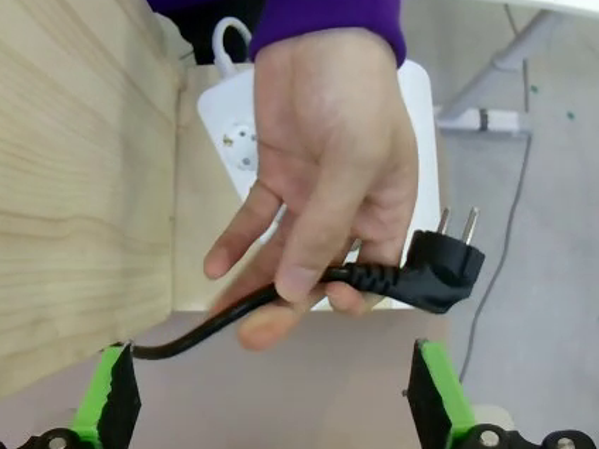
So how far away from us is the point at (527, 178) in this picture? approx. 133.8 cm
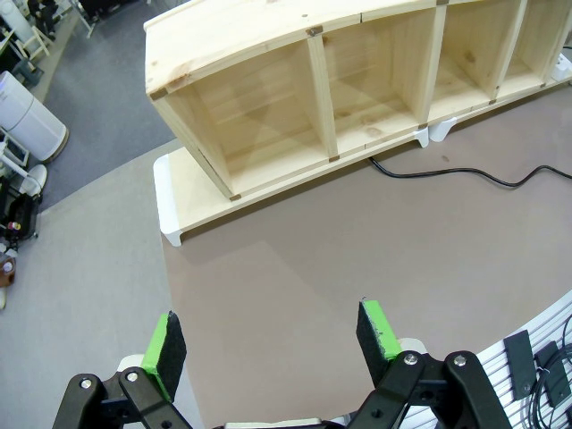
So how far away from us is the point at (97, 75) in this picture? approx. 248.5 cm
